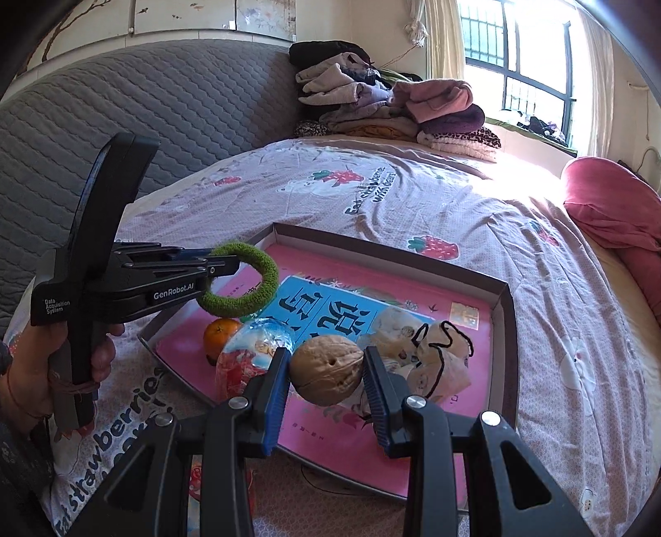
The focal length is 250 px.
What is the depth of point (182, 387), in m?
0.18
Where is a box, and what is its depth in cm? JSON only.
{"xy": [502, 343], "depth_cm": 18.9}
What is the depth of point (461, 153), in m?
0.84
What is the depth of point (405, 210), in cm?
40.0
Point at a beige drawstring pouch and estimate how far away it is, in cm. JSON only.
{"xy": [434, 355], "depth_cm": 13.8}
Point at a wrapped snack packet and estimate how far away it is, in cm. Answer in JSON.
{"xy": [248, 355], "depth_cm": 14.8}
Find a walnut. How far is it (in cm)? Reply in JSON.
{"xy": [326, 370], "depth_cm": 10.5}
